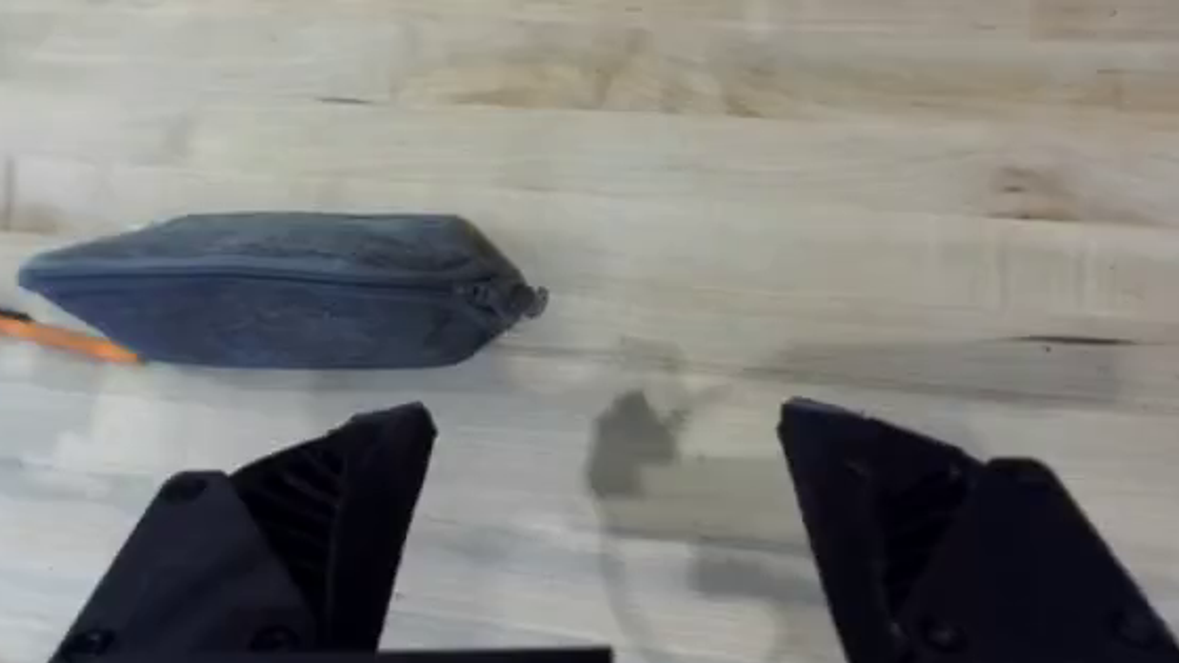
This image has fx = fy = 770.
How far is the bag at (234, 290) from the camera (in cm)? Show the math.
Real size ≈ 24.4 cm
Opposite edges: (34, 290), (544, 290)
Apparent size = 544 - 34 = 510 px
Depth = focal length * real size / apparent size = 770 * 24.4 / 510 = 36.8 cm
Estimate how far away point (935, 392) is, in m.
0.383
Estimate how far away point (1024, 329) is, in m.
0.378
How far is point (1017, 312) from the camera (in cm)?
37.8
